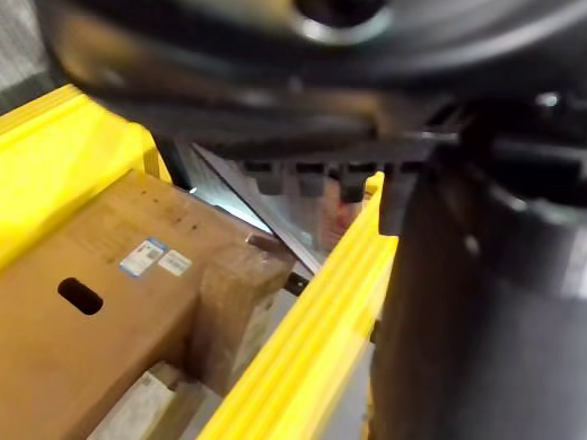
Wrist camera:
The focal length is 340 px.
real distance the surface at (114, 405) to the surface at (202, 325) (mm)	141
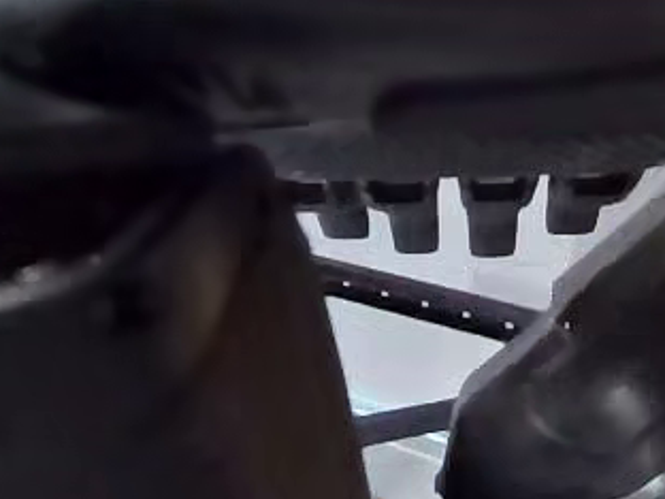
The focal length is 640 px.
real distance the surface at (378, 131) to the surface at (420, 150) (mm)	7
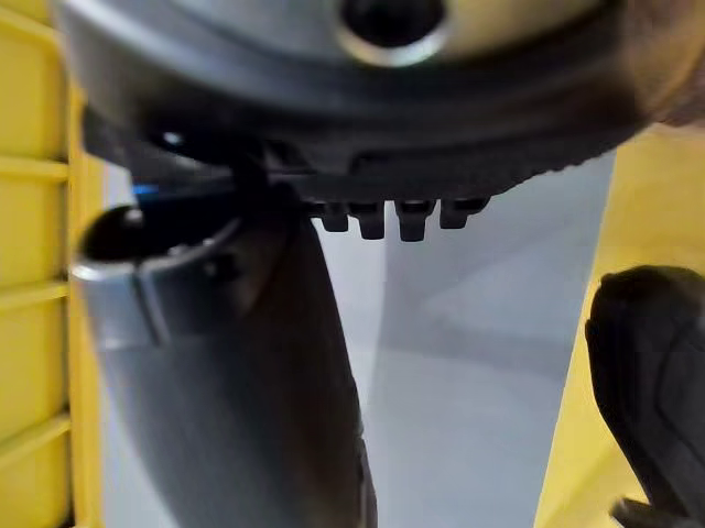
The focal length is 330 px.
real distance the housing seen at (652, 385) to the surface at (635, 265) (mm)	48
